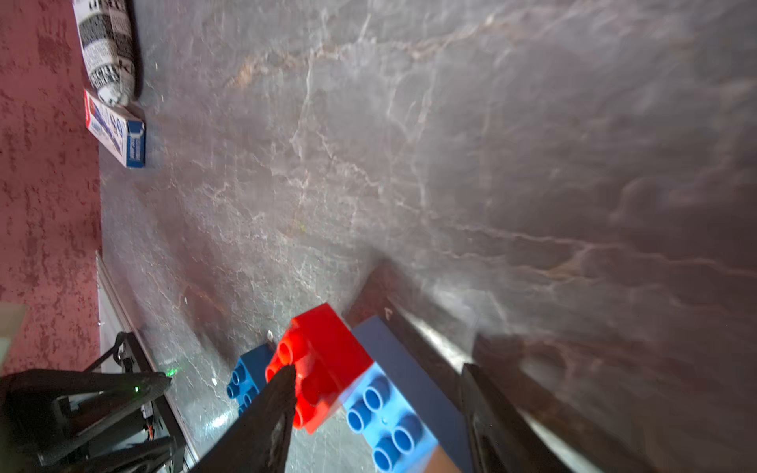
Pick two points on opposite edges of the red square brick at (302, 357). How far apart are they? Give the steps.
Real size ≈ 3.1 cm
Edges: (282, 337), (341, 394)
Apparent size = √((341 - 282)² + (394 - 337)²) = 82 px
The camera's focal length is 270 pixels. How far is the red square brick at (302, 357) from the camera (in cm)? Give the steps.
Distance = focal length × real size / apparent size = 270 × 3.1 / 82 = 10.2 cm
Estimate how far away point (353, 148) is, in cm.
12.5
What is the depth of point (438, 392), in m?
0.109
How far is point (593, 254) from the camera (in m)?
0.078
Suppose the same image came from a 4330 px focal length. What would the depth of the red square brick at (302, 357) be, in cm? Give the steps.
Distance = focal length × real size / apparent size = 4330 × 3.1 / 82 = 163.7 cm
